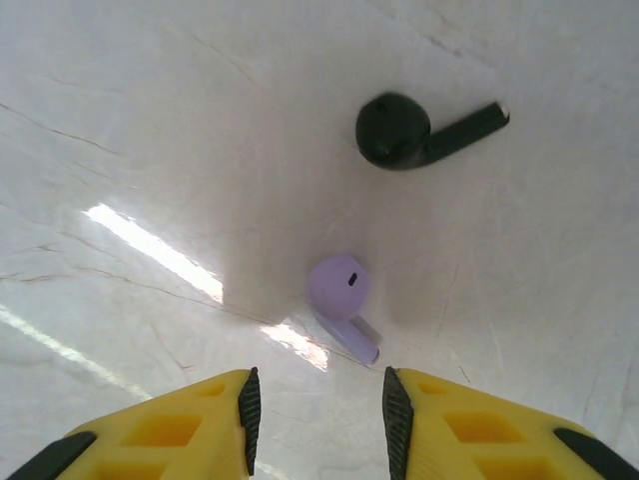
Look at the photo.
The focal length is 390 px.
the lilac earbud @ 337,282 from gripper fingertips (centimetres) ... 3
